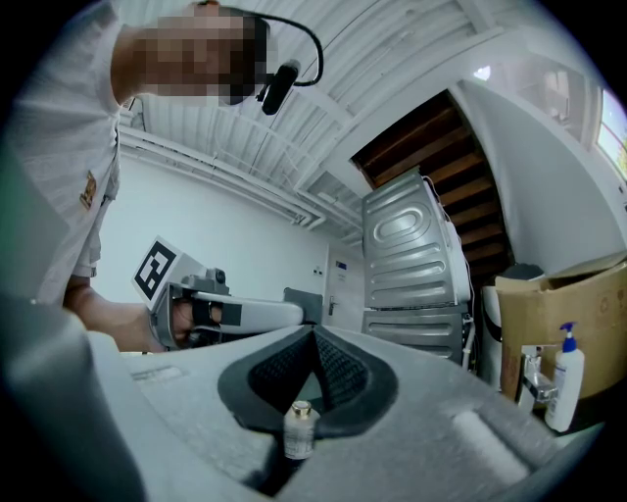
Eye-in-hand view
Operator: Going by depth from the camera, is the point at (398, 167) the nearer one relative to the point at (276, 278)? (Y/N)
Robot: Y
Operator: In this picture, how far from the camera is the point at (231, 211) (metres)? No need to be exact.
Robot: 1.9
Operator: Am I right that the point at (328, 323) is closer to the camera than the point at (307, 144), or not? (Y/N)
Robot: N
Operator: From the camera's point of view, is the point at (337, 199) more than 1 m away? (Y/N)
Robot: Y
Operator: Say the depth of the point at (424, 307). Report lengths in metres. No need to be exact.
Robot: 0.5
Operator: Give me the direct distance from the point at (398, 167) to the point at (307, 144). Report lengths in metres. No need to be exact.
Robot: 1.1
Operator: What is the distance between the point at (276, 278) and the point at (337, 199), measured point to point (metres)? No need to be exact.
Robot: 1.4
